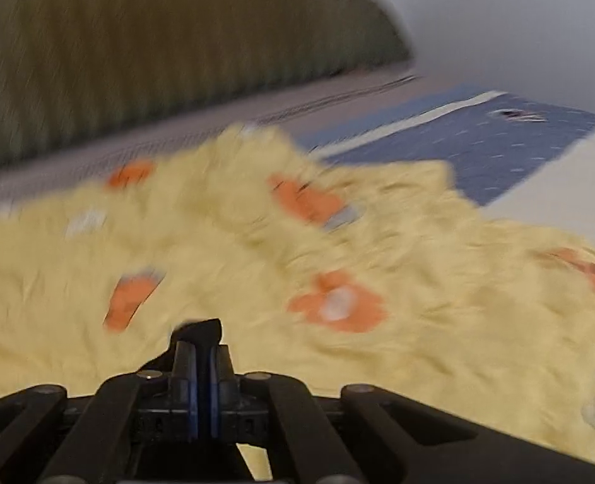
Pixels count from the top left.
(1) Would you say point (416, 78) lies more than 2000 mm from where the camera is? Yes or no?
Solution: no
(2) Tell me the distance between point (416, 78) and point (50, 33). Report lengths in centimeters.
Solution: It's about 102.0 cm.
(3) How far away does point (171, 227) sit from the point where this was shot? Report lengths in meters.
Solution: That's 0.520 m.
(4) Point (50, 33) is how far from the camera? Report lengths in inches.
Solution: 40.4 in from the camera.
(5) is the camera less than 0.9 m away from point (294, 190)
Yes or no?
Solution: yes
